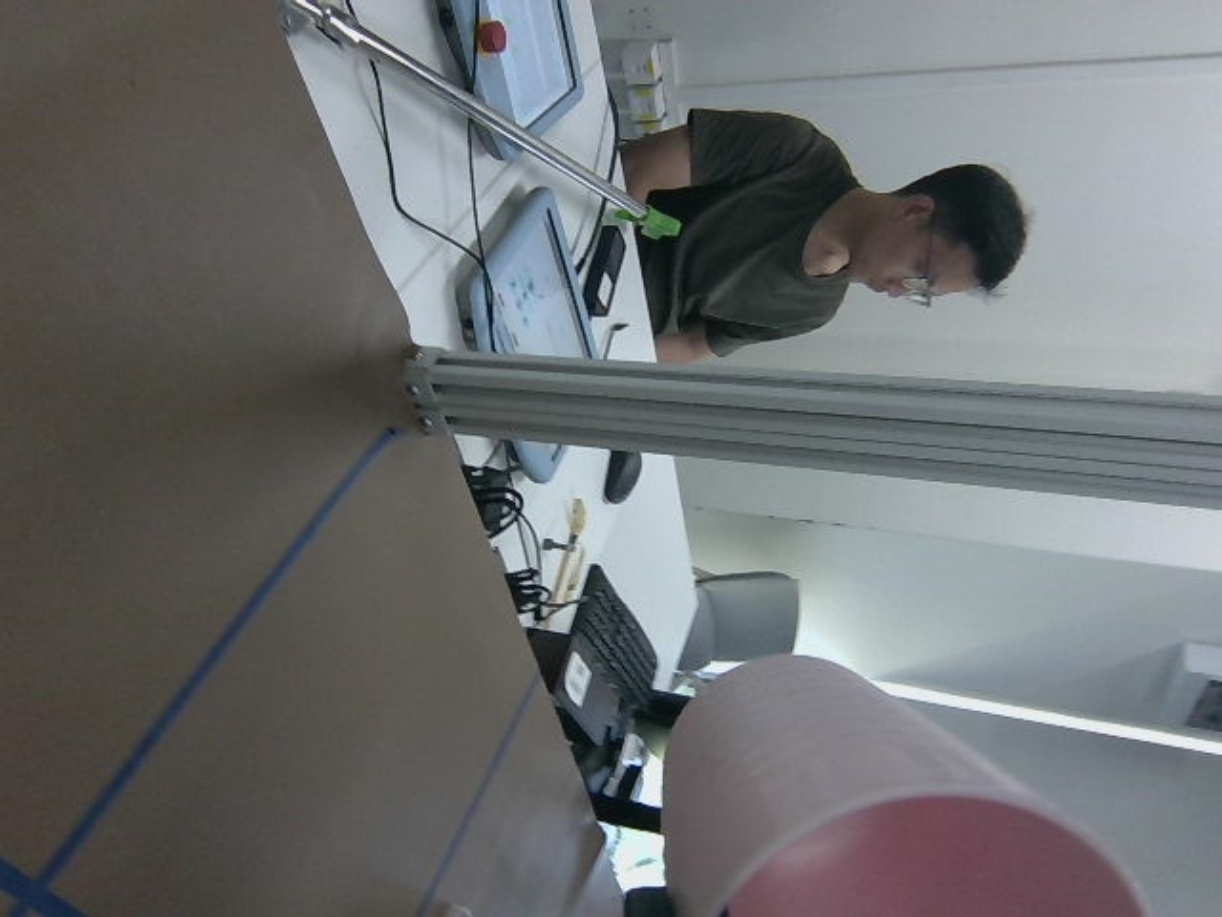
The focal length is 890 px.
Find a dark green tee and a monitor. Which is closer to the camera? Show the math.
Dark green tee: at (770, 172), depth ~ 146.8 cm
Monitor: at (527, 81), depth ~ 94.0 cm
Compare the depths: 94.0 < 146.8
Answer: monitor
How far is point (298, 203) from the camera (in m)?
0.537
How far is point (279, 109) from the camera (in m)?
0.515
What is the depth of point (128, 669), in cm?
45.8
